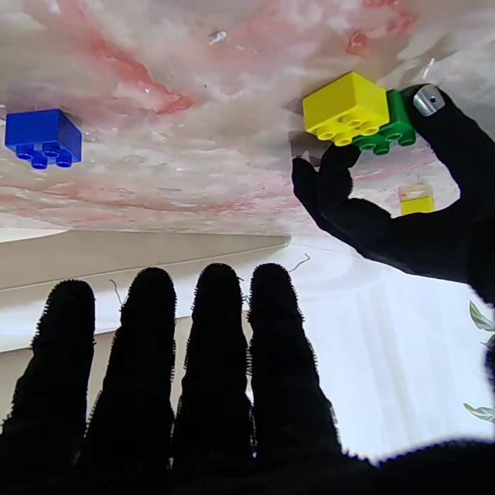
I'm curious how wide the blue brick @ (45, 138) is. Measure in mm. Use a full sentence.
The real-world width of the blue brick @ (45, 138) is close to 42 millimetres.
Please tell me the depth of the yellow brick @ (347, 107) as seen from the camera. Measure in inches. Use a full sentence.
The range from the camera to the yellow brick @ (347, 107) is 7.4 inches.
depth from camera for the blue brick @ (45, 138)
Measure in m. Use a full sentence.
Looking through the camera, the blue brick @ (45, 138) is about 0.206 metres away.
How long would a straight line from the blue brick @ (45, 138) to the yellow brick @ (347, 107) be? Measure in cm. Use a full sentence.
Between the blue brick @ (45, 138) and the yellow brick @ (347, 107), the distance is 16.1 centimetres.
